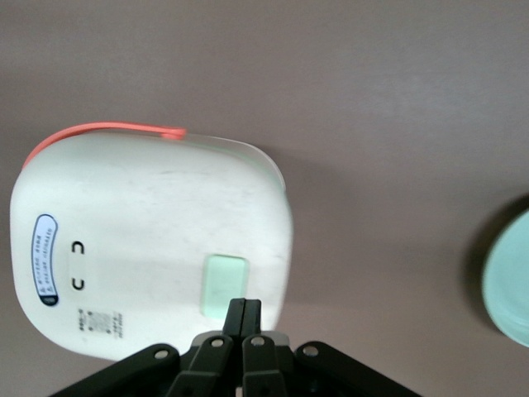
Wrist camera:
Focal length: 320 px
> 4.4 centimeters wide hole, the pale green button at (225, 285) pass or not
Yes.
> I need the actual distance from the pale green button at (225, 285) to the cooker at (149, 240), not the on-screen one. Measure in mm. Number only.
54
